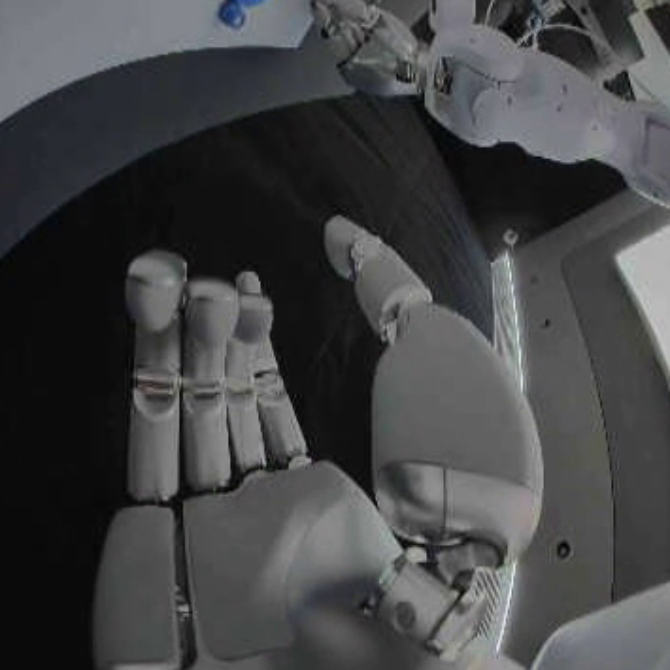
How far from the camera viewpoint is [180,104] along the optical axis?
198 millimetres

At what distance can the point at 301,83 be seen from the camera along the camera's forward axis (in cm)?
37.4

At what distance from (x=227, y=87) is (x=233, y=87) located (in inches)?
0.45

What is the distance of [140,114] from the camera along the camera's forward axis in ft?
0.53

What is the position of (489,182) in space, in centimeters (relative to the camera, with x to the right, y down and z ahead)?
(167.5, -126.5, 225.5)

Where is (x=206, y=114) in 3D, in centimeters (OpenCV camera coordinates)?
(-15.9, -22.4, 24.7)

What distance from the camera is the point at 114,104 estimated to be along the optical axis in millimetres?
127

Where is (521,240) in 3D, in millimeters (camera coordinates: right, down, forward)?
(2209, -842, 2472)

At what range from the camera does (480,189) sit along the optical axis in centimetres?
233.9

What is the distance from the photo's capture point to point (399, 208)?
1.29 m

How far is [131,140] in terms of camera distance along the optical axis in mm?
174

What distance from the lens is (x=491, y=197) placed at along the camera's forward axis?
233.7cm

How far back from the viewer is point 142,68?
12.5 cm

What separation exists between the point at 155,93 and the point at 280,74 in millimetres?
216
